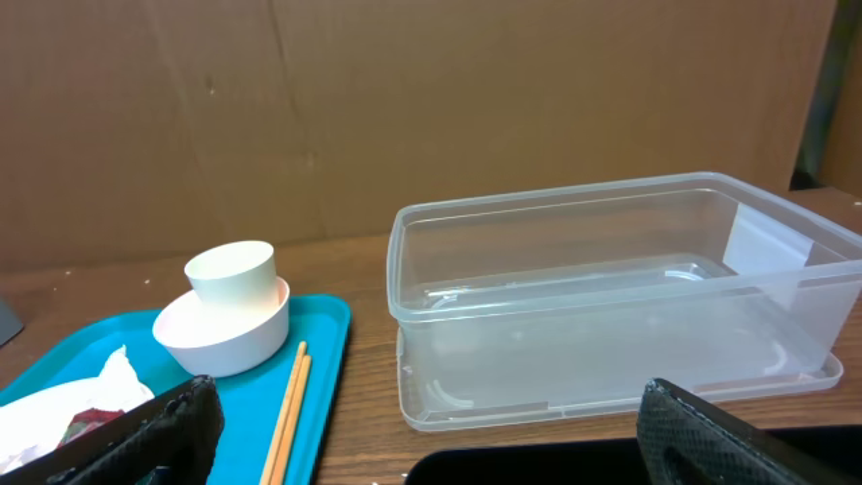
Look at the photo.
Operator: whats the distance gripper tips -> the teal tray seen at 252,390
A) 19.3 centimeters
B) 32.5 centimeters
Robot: B)
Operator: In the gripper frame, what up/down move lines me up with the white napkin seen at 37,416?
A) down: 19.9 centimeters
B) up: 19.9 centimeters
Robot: A)
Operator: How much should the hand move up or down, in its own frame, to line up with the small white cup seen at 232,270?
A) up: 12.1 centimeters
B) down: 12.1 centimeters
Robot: B)
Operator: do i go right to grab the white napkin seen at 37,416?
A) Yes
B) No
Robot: B)
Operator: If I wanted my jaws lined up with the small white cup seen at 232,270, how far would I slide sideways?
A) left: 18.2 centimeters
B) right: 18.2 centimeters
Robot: A)
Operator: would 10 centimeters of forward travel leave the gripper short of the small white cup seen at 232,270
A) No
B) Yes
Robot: B)
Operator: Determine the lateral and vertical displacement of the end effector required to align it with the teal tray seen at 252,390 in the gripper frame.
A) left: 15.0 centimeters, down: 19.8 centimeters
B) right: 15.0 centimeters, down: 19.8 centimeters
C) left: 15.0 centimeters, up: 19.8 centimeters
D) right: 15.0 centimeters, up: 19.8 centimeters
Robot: A)
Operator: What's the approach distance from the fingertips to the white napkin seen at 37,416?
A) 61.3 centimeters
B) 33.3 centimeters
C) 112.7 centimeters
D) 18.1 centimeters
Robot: D)
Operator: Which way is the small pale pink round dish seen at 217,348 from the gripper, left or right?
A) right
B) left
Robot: B)
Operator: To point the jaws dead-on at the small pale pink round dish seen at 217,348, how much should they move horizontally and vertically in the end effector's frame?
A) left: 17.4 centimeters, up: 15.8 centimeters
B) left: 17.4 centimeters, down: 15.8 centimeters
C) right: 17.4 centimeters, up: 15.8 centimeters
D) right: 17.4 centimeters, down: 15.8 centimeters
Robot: B)
